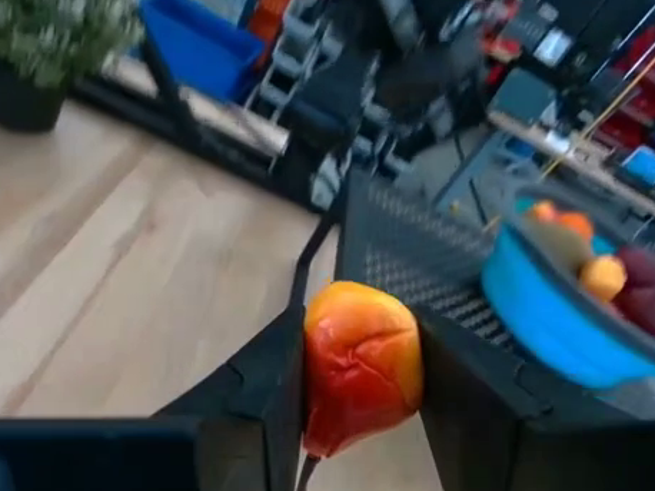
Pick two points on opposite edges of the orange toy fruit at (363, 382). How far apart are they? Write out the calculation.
Real size ≈ 2.9 cm
Endpoints: (363, 285), (363, 437)
Apparent size = 437 − 285 = 152 px
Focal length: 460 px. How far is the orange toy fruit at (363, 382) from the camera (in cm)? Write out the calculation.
Distance from the camera = focal length × real size ÷ apparent size = 460 × 2.9 ÷ 152 = 8.8 cm
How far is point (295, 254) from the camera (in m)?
0.55
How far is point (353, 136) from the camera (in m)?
0.56
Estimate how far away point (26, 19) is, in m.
0.37
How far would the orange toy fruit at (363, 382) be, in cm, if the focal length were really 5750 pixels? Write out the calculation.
Distance from the camera = focal length × real size ÷ apparent size = 5750 × 2.9 ÷ 152 = 109.7 cm
